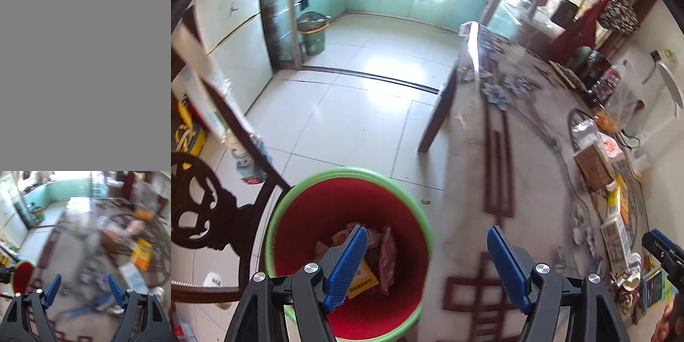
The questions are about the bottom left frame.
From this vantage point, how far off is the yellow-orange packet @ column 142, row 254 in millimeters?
Roughly 232 mm.
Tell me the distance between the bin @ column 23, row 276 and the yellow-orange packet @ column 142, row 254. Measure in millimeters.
~650 mm
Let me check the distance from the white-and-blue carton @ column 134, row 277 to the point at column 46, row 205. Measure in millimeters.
That's roughly 2793 mm.
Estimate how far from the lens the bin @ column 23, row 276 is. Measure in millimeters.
Around 410 mm.
